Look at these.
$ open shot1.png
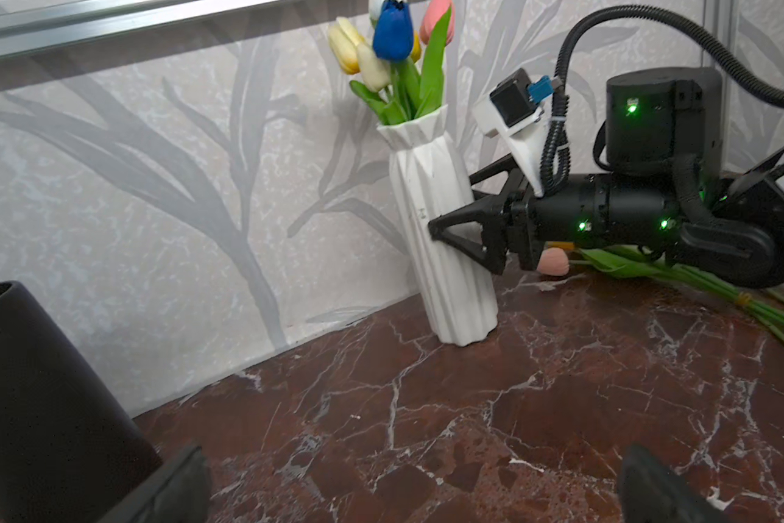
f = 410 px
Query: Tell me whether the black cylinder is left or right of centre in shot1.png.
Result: left
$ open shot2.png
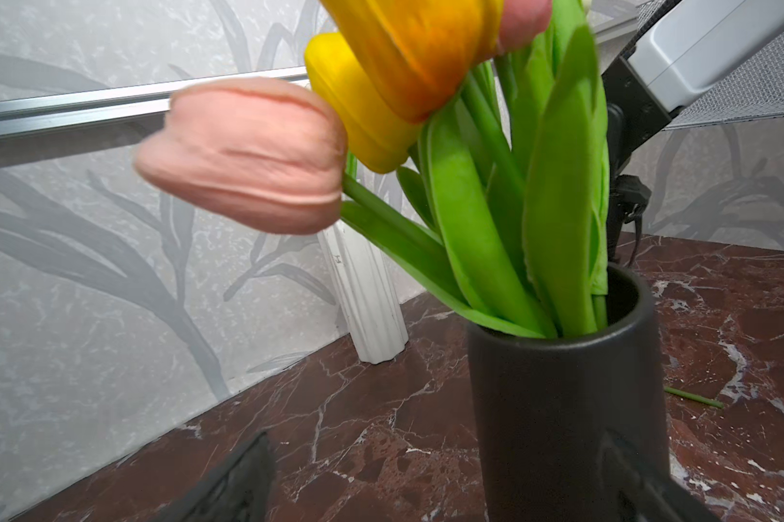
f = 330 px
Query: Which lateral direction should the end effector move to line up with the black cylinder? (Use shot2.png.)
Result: right
